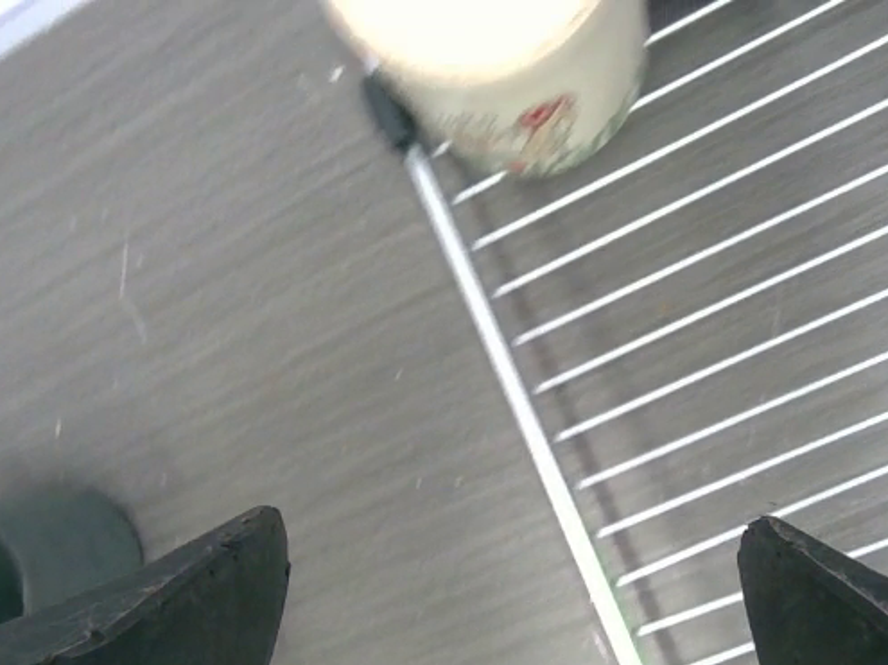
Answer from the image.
Q: Distance, please: fingertips to the cream cup located at (494, 65).
A. 0.36 m
B. 0.16 m
C. 0.11 m
D. 0.24 m
A: B
